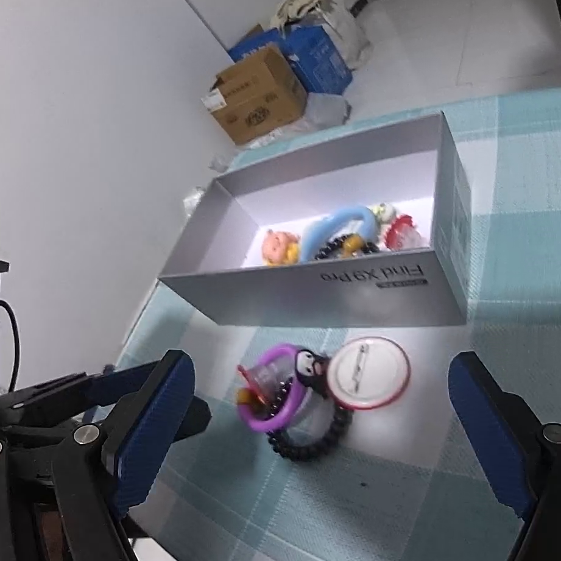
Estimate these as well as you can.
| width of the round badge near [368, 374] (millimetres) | 42 |
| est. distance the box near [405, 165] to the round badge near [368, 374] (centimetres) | 12.7 |
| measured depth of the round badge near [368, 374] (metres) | 0.182 |
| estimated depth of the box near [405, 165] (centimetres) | 22.7 |
